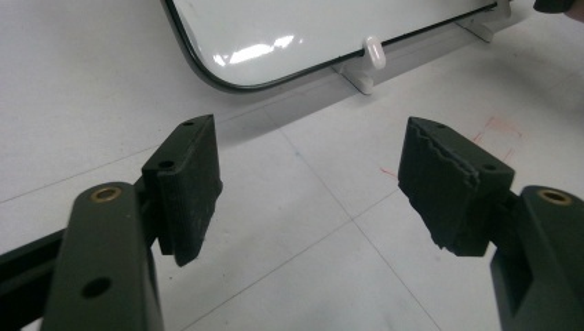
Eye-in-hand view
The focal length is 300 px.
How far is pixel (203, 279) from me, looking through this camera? 13.1cm
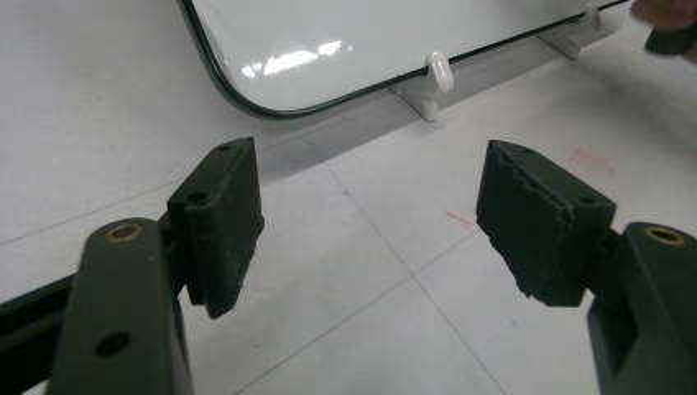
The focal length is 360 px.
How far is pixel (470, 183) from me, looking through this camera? 19.4cm
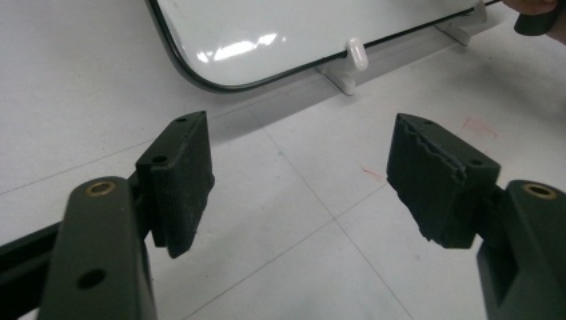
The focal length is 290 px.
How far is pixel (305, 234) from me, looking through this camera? 14.9cm
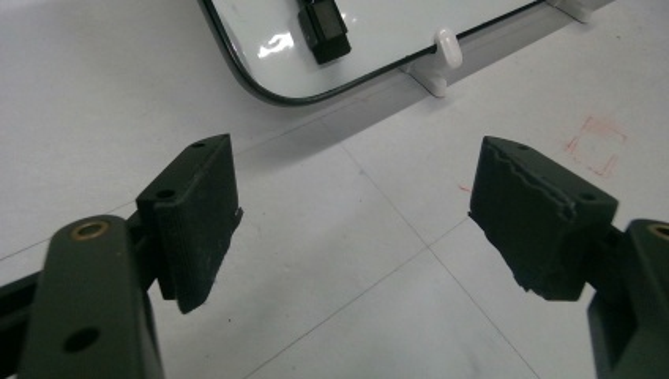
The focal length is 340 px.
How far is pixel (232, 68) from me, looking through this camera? 14.7cm
